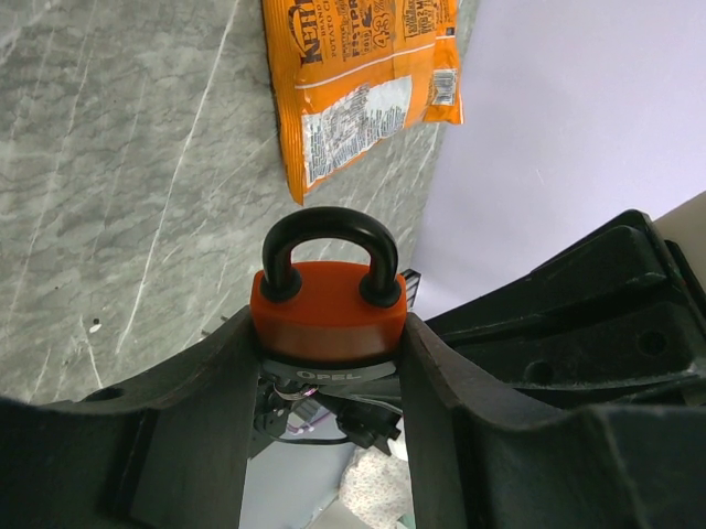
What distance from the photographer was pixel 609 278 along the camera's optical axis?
0.462 ft

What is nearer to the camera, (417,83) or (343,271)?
(343,271)

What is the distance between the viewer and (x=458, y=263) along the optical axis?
2.437ft

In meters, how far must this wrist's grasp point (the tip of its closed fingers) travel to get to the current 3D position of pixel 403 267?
0.589

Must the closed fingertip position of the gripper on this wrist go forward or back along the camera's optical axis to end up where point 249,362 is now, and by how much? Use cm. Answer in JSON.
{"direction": "back", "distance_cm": 3.2}

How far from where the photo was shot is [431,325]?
16.3 centimetres

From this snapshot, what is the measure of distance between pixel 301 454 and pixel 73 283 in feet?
1.769

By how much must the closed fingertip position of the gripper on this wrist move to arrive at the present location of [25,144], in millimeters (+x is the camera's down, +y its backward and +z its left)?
(-81, -71, 162)

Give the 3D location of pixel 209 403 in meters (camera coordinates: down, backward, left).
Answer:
(0.027, -0.084, 0.028)

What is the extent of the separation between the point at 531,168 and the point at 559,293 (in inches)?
21.11

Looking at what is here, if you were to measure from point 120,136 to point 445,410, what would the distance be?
0.263 metres

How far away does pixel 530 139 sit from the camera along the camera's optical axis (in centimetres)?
61.4

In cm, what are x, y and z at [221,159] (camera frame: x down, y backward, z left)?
(-8.2, -32.5, 9.8)

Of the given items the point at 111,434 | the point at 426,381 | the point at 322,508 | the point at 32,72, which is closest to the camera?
the point at 111,434

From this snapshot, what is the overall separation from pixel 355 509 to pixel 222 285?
30.30 inches

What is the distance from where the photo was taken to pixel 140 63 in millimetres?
249

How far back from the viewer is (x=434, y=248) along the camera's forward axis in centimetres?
75.8

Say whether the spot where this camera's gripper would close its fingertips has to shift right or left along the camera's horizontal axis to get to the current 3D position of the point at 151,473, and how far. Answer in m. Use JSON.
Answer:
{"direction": "left", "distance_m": 0.023}

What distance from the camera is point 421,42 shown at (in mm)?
415

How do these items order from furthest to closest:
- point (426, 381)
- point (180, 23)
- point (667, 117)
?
point (667, 117)
point (180, 23)
point (426, 381)

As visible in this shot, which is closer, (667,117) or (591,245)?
(591,245)

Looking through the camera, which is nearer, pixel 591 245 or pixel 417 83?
pixel 591 245

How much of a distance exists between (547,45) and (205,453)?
650 mm

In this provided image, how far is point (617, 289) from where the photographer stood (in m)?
0.138

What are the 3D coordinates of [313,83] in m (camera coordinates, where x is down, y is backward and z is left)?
(-0.138, -0.323, 0.028)

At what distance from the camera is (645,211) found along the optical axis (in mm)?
563

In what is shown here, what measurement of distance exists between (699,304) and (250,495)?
0.629 meters
